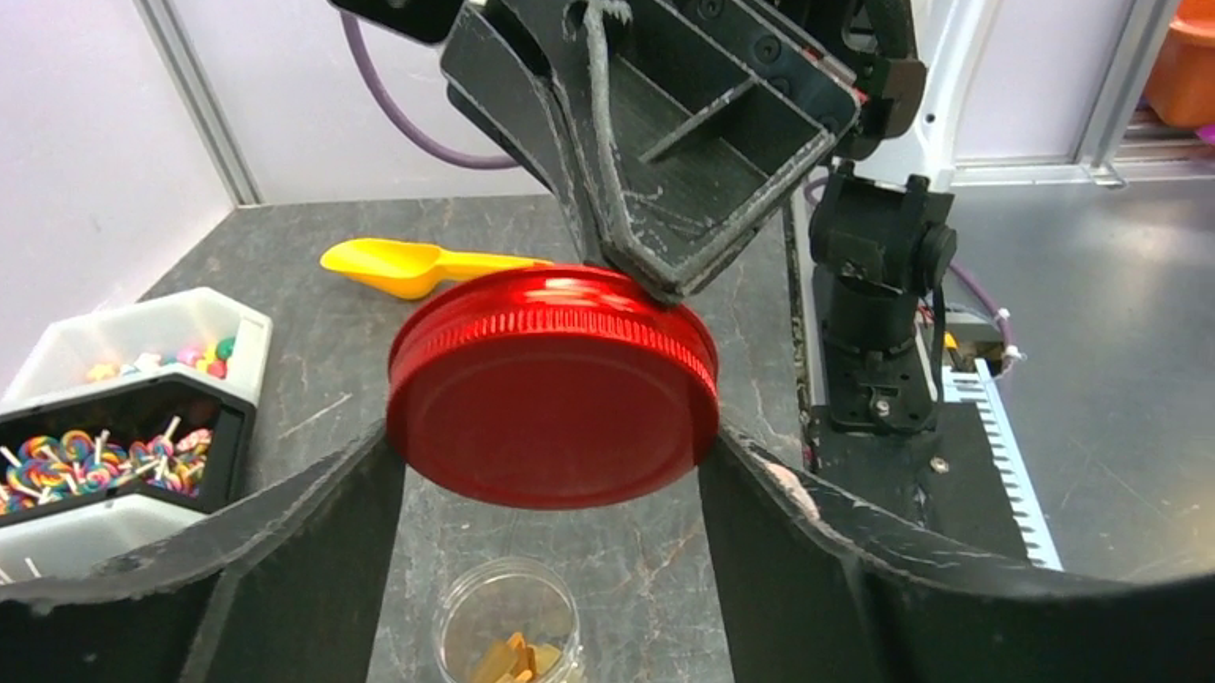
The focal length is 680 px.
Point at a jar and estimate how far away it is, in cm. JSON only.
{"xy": [505, 614], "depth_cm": 33.3}
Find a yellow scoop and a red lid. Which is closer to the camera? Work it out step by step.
Yellow scoop: pixel (400, 267), depth ~ 65.5 cm
Red lid: pixel (553, 376), depth ~ 11.2 cm
Comparison: 11.2 < 65.5
Closer: red lid
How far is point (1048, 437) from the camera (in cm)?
45.3
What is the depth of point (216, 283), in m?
0.77
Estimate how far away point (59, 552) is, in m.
0.43
